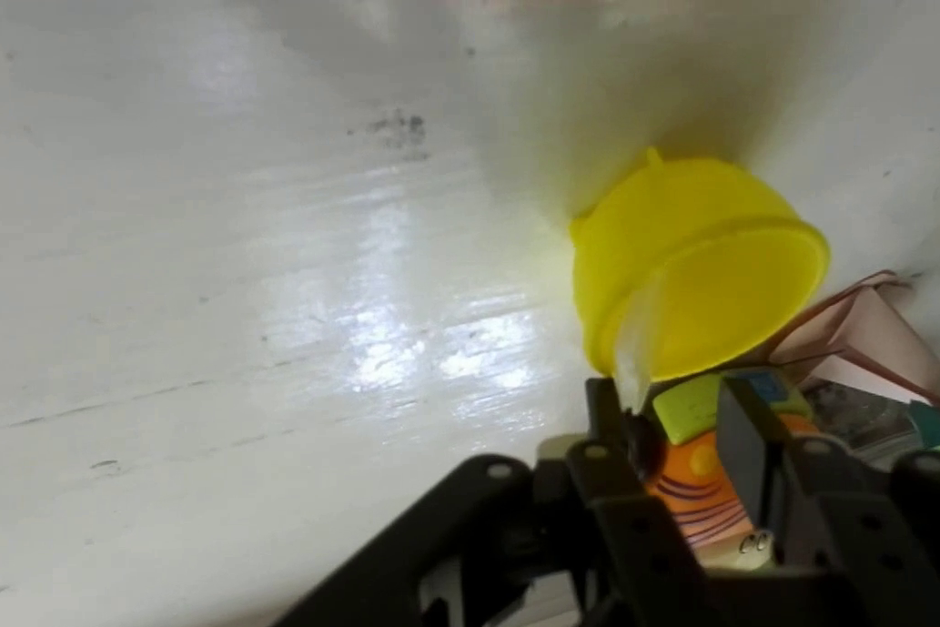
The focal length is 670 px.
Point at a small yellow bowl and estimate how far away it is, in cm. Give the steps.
Pixel: (658, 214)
Edge pixels: (587, 359), (769, 186)
Apparent size = √((769 - 587)² + (359 - 186)²) = 251 px
Actual size ≈ 5.2 cm
Depth = focal length · actual size / apparent size = 670 · 5.2 / 251 = 13.9 cm
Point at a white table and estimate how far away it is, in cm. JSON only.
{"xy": [238, 208], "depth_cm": 12.7}
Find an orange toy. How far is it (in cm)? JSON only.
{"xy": [698, 463], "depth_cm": 24.9}
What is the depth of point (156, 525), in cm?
23.1
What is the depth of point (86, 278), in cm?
13.0
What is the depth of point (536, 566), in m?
0.121
